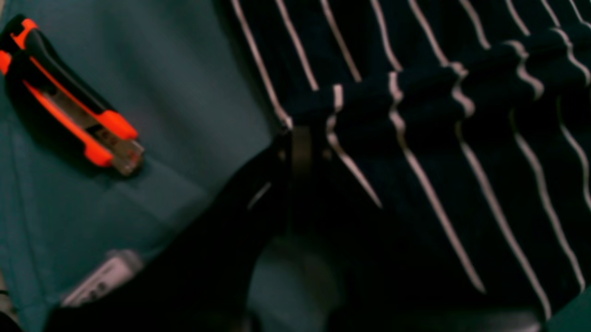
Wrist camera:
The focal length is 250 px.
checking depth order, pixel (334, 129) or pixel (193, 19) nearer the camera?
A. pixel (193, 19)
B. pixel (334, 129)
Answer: B
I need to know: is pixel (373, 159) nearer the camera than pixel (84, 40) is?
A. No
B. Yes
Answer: B
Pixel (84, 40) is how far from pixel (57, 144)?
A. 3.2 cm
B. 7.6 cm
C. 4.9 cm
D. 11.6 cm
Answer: B
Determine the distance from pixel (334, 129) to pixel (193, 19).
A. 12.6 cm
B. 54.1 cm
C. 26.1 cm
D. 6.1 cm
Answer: A
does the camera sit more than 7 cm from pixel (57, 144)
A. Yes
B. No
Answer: A
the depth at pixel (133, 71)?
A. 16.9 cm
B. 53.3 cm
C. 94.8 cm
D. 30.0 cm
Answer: A
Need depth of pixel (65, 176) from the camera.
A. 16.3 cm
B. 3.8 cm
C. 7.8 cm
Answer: A
